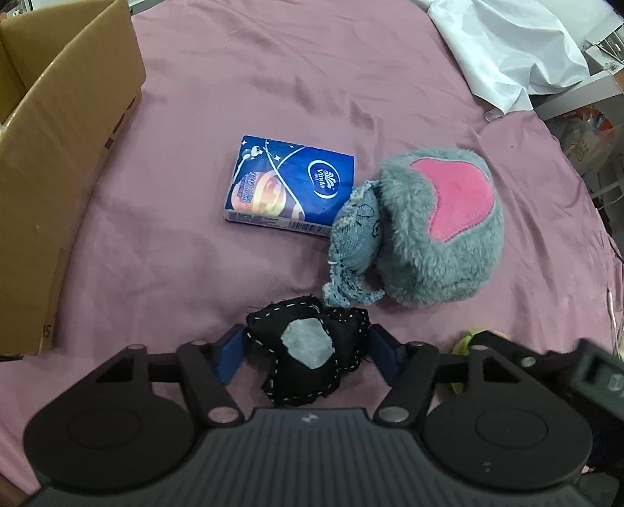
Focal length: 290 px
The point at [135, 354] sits 8.2 centimetres from the camera.
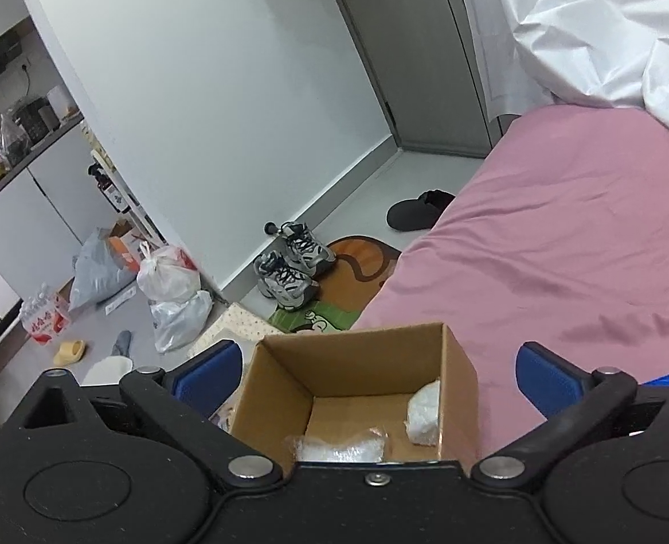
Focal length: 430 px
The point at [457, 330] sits 36.7 centimetres from the camera.
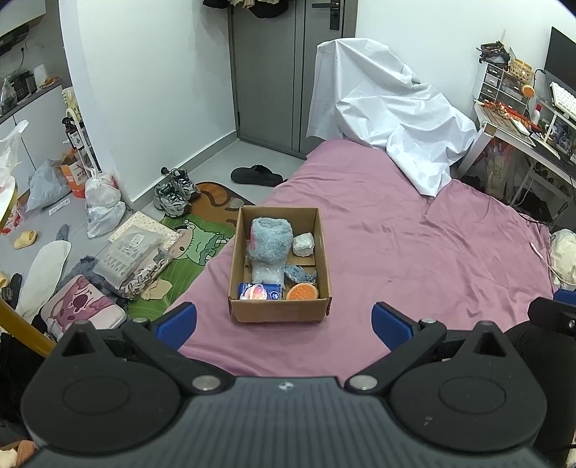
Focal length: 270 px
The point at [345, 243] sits 56.1 centimetres from the camera.
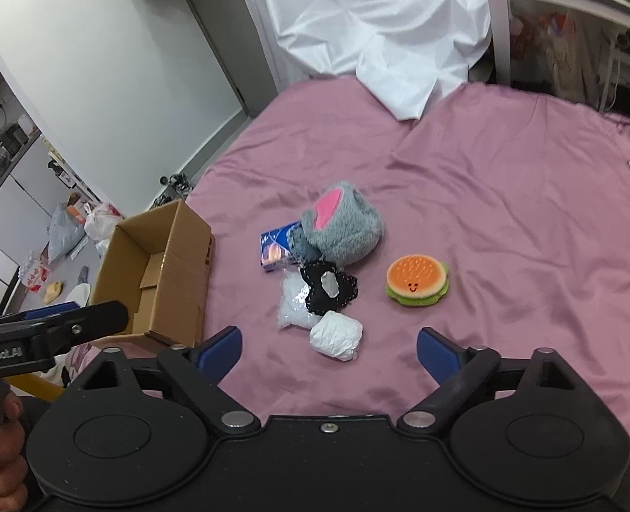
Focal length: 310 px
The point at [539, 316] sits 22.9 centimetres from the camera.
